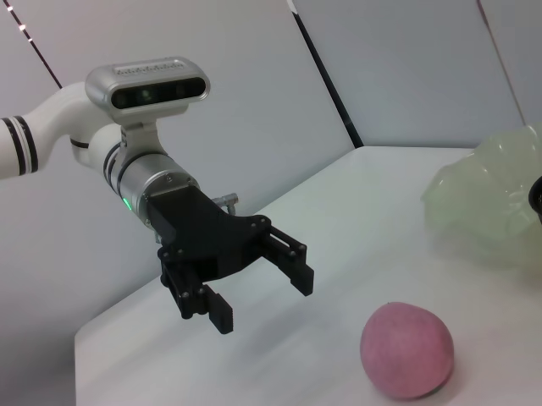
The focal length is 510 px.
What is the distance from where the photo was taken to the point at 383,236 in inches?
23.68

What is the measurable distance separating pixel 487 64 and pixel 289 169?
1.373ft

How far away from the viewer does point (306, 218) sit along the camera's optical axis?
0.773 meters

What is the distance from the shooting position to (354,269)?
1.851 ft

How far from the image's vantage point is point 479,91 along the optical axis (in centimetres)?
64.1

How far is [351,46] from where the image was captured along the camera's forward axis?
0.826 meters

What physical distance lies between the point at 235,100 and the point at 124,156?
45.2 cm

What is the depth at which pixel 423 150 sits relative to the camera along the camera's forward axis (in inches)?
31.27

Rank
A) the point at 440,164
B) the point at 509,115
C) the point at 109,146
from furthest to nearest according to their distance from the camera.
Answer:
the point at 440,164, the point at 509,115, the point at 109,146

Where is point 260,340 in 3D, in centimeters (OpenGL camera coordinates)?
(-1.6, -13.9, -52.6)

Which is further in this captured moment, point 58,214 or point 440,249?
point 58,214

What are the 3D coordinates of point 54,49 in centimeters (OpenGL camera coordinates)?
(-33.7, 23.6, -78.6)

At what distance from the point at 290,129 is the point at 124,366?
50.1cm

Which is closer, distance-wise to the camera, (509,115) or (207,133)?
(509,115)

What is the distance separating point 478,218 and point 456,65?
0.824 ft

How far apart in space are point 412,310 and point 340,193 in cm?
44.9

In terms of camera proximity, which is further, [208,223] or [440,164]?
[440,164]

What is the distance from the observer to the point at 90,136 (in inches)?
19.52

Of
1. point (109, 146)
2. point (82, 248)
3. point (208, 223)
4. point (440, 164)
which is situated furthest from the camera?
point (82, 248)

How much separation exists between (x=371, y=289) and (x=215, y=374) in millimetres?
176

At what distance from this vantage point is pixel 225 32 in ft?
2.849

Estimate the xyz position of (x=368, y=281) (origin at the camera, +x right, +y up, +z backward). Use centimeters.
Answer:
(9.5, -7.9, -52.7)

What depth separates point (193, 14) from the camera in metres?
0.847
